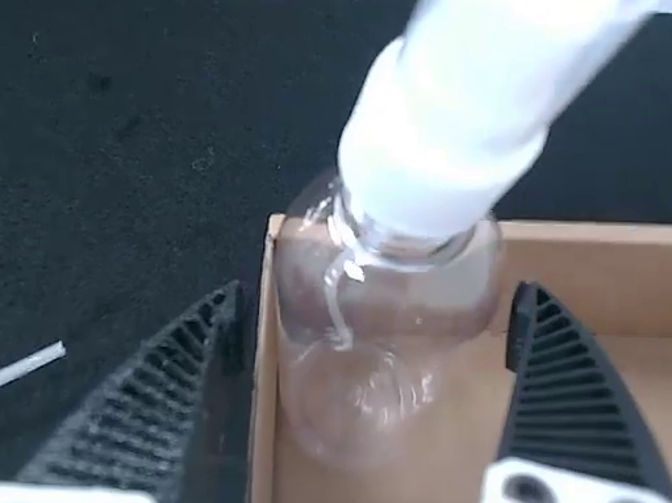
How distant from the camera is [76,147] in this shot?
0.230m

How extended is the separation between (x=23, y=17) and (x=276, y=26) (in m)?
0.119

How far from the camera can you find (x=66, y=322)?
0.191 metres

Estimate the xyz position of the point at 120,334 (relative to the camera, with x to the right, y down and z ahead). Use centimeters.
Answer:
(-6.9, 2.6, 19.0)

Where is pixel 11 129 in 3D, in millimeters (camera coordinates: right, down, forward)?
(-131, -49, 234)

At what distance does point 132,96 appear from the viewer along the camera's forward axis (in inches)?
9.67

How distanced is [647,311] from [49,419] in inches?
7.35

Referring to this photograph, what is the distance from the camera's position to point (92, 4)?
277mm

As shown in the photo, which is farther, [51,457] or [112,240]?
[112,240]

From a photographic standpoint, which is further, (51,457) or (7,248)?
(7,248)

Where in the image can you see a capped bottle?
[374, 369]

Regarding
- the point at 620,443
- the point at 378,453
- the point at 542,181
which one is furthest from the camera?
the point at 542,181

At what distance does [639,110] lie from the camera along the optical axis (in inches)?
10.06

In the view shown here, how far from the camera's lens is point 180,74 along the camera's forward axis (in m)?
0.253

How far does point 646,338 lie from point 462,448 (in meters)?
0.076

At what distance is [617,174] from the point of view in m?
0.237

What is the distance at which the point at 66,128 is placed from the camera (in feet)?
0.773

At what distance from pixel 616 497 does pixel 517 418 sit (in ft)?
0.059
